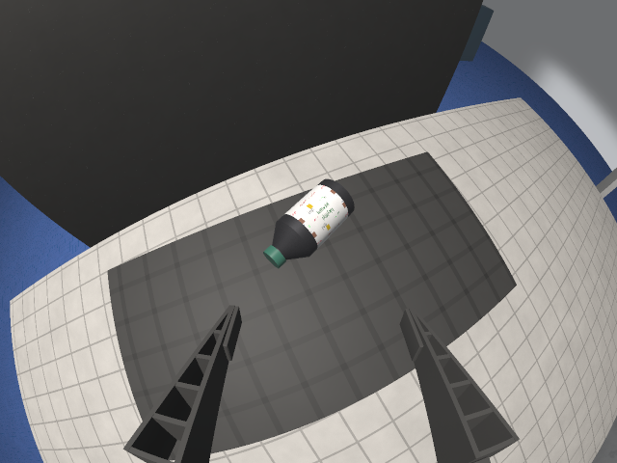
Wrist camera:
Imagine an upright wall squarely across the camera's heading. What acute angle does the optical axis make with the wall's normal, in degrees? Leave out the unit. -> 64
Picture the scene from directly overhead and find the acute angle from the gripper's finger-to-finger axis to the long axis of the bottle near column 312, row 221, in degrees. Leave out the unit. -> 49
